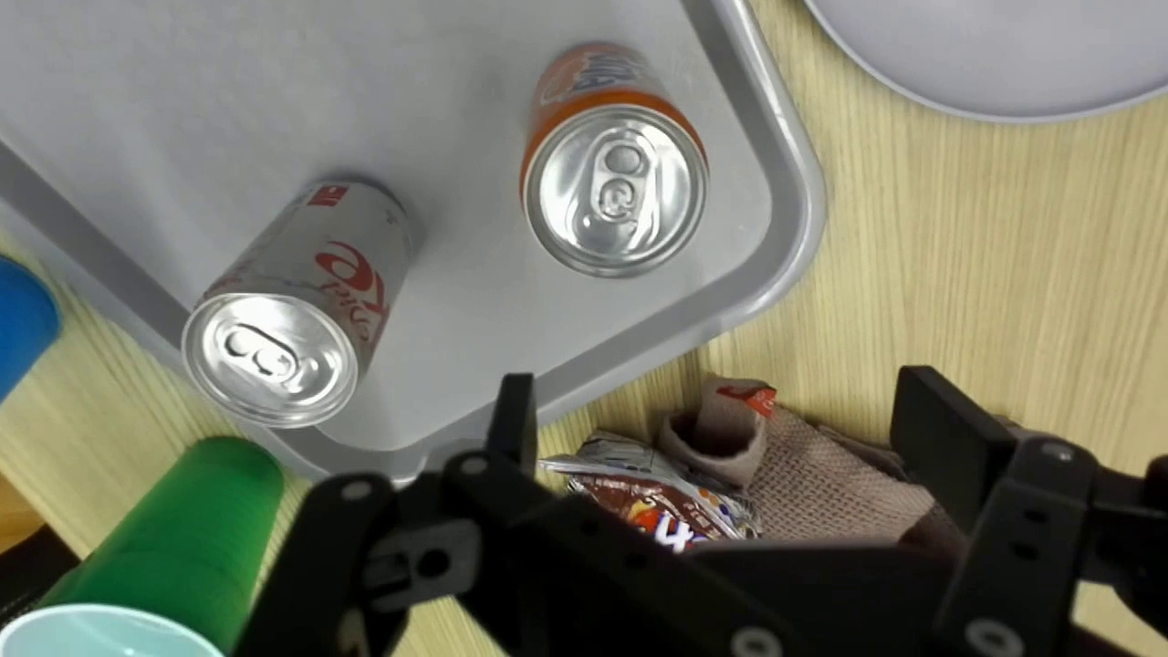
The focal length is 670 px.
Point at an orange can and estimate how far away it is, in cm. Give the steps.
Location: (614, 174)
Opposite edges: (526, 147), (708, 176)
Apparent size = √((708 - 526)² + (176 - 147)²) = 184 px
Physical size ≈ 5.3 cm
Depth = focal length × physical size / apparent size = 670 × 5.3 / 184 = 19.3 cm
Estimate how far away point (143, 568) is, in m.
0.281
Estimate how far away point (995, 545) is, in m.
0.083
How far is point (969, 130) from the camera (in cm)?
29.7
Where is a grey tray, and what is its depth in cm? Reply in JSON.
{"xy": [184, 106], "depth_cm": 27.3}
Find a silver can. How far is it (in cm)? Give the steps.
Location: (286, 325)
Opposite edges: (236, 261), (377, 342)
Apparent size = √((377 - 236)² + (342 - 261)²) = 163 px
Physical size ≈ 5.1 cm
Depth = focal length × physical size / apparent size = 670 × 5.1 / 163 = 21.0 cm
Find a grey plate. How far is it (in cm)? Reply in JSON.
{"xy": [995, 60], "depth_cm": 27.6}
